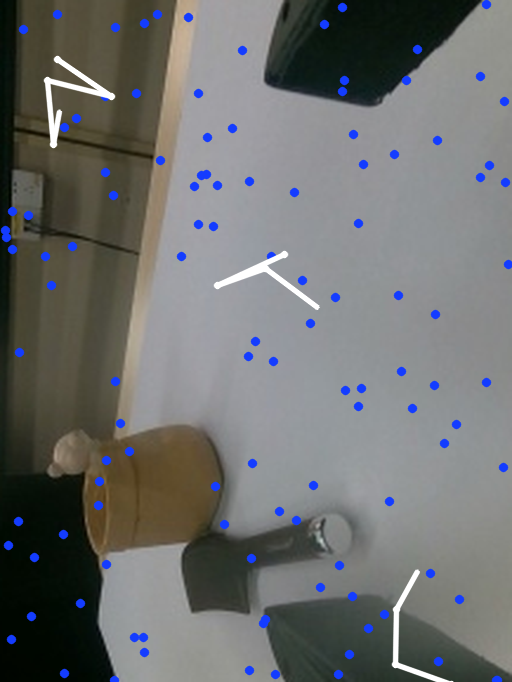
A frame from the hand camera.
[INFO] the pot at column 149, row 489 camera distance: 0.312 m
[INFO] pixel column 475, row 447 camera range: 0.179 m
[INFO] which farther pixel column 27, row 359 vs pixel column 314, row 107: Pixel column 27, row 359
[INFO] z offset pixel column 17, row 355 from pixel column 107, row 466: 1.232 m
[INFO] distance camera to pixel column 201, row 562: 0.350 m
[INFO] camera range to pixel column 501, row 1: 0.179 m
